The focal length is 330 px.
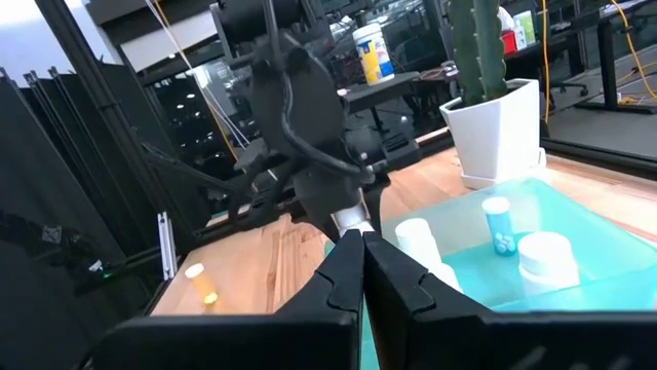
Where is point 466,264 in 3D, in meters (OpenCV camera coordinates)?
(0.154, 0.092, 0.384)

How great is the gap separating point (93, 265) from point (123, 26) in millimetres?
3031

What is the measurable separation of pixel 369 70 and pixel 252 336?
133.1 centimetres

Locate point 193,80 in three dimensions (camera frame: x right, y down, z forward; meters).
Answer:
(-1.392, -1.035, 3.265)

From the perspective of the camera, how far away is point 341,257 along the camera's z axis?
0.083 m

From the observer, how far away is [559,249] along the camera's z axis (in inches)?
9.84

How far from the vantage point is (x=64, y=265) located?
29.97 inches

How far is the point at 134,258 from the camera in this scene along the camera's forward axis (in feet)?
2.639

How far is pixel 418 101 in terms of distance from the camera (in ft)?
11.276

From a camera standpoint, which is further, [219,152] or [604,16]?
[219,152]

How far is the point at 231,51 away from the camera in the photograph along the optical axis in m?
0.268

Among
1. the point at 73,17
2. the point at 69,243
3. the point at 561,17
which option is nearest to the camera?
the point at 73,17

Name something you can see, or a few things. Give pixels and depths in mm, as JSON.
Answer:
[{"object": "small blue-capped bottle", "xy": [496, 222], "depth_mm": 366}]

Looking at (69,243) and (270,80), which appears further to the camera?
(69,243)

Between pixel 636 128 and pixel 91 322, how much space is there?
12.246 ft

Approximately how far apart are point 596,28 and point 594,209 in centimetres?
340.1

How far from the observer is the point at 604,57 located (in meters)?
2.858

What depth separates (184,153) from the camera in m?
3.443
